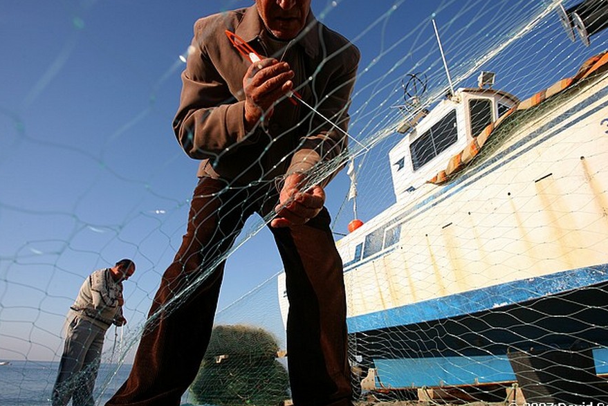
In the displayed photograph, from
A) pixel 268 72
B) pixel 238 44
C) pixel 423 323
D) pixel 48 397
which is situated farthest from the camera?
pixel 423 323

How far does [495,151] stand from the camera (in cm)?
303

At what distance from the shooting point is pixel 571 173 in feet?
7.64

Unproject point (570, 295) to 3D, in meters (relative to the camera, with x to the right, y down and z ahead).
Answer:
(1.86, 0.64, 2.49)

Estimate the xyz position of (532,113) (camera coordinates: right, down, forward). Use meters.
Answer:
(1.77, -0.70, 2.72)

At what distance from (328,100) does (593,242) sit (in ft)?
7.04

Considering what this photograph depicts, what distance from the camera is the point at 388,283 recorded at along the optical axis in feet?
14.7

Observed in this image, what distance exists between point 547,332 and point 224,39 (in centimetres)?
330

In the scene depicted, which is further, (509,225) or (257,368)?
(257,368)

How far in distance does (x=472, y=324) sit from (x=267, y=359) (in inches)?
94.4

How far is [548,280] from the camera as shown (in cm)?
251

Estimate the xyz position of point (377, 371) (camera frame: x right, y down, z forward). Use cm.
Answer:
(105, 241, 524)

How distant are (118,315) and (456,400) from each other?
3.37 metres

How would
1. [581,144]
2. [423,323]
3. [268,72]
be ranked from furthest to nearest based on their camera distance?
[423,323], [581,144], [268,72]

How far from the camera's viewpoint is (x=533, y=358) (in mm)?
2200

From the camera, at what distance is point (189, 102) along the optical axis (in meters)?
0.97

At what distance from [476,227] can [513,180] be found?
1.65 ft

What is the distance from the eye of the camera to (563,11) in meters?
2.06

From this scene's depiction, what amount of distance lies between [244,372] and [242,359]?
21cm

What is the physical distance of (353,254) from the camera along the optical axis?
5.56 metres

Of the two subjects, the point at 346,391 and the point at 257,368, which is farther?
the point at 257,368

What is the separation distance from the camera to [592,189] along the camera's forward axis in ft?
7.20

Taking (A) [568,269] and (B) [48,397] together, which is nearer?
(B) [48,397]
